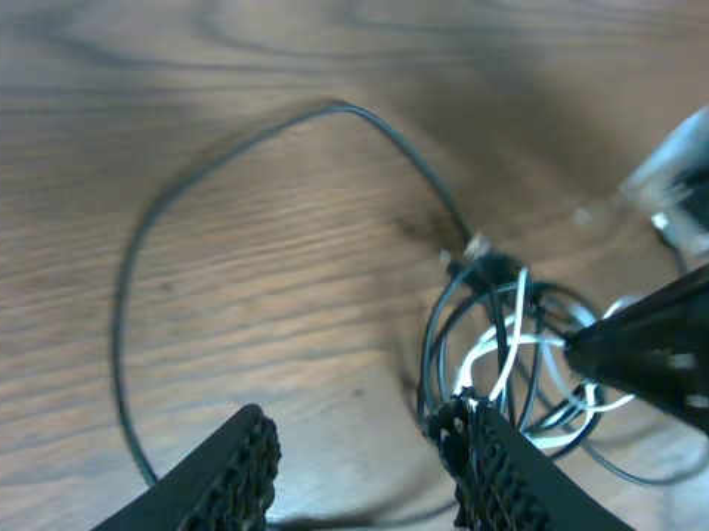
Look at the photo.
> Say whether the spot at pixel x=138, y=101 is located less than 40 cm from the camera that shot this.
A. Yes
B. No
A
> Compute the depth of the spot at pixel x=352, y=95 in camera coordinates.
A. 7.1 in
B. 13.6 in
B
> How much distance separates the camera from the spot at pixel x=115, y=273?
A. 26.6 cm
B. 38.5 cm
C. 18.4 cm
A
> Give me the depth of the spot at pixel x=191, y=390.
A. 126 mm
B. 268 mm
B
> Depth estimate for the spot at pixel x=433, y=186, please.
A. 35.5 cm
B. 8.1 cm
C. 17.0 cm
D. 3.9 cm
A
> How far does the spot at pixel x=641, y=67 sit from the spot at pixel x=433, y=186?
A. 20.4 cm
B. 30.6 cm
B
